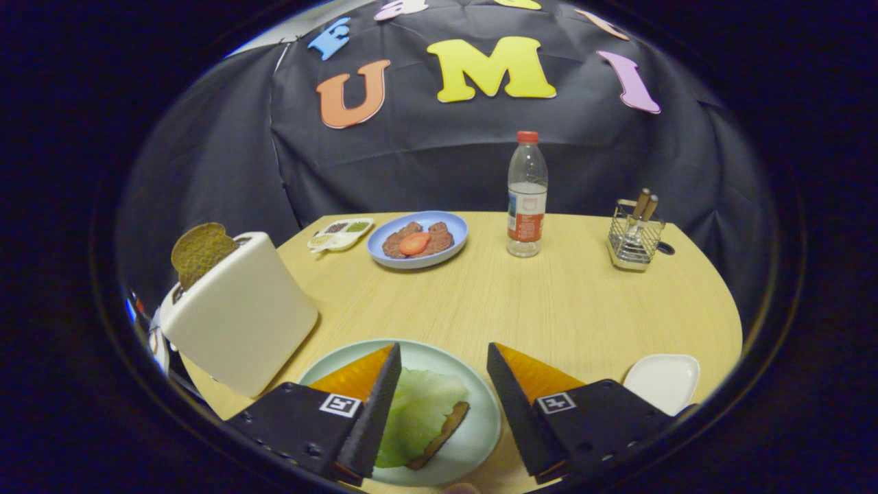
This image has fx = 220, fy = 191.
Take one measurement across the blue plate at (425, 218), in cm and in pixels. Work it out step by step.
True span ≈ 20.7 cm
Edge pixels: (368, 250), (468, 230)
Span in the image = √((468 − 368)² + (250 − 230)²) = 102 px
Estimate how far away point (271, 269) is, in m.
0.198
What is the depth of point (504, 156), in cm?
57.7
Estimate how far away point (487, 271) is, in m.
0.350
